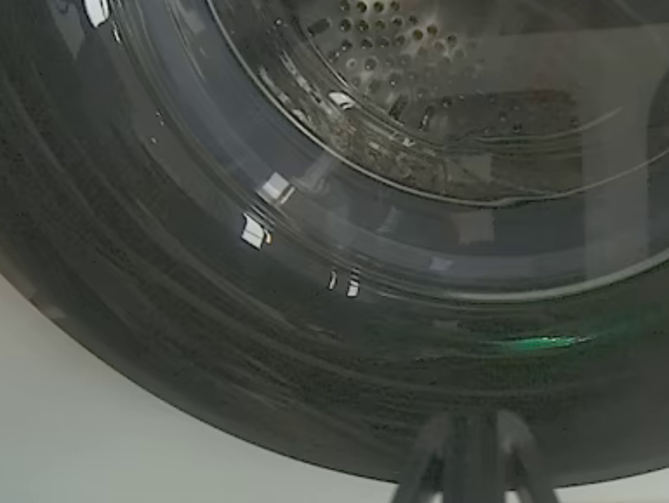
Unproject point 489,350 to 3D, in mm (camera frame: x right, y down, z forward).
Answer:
(76, 48, 402)

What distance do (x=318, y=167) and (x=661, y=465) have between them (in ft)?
0.734

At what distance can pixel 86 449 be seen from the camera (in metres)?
0.527

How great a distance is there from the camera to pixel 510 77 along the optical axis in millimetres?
384

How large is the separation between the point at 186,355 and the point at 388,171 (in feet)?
0.434

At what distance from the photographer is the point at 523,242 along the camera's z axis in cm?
40.3

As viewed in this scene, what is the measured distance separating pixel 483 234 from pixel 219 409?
0.159 m

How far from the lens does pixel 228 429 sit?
1.431 feet

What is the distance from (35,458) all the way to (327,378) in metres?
0.230

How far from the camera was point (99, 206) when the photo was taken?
0.394 meters

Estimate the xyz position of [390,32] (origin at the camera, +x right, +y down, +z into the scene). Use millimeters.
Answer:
(27, -98, 391)

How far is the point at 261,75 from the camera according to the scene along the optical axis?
41.0 centimetres

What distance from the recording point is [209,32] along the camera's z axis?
1.325 feet

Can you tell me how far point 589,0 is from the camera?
1.179ft

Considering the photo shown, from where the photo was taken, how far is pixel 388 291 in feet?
1.346

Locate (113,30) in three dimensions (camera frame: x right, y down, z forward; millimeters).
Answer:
(-90, -92, 385)

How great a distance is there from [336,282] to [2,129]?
15.5cm
